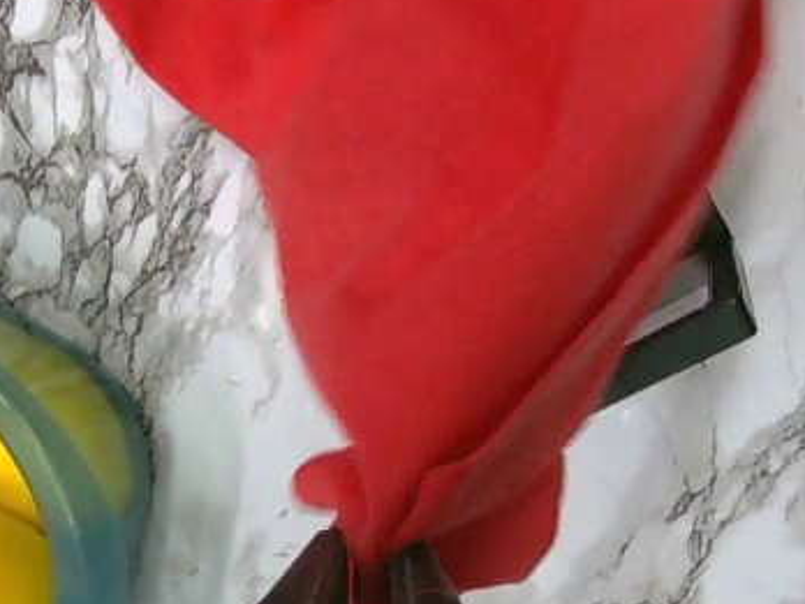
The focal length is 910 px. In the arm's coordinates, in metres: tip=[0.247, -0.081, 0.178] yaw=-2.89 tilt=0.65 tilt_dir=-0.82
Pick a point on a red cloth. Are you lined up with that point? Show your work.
Red cloth: pixel (482, 75)
Spot straight below the gripper: (369, 553)
Gap right in the image ≈ -0.011 m (as if seen from straight overhead; perspective puts the point's pixel right of the landing spot)
Gap up in the image ≈ 0.080 m
Image right, in the arm's axes = (cos(yaw), sin(yaw)) = (cos(-2.89), sin(-2.89)) = (-0.969, -0.249)
Image up, in the arm's axes = (-sin(yaw), cos(yaw)) = (0.249, -0.969)
Move = gap right × image right + gap up × image up = -0.011 × (-0.969, -0.249) + 0.080 × (0.249, -0.969) = (0.031, -0.075) m
New position = tip + move = (0.247, -0.081) + (0.031, -0.075) = (0.278, -0.156) m
Length of the move = √(0.031² + (-0.075)²) = 0.081 m
Lined up (within 0.02 m)? 0.081 ≥ 0.02, so no
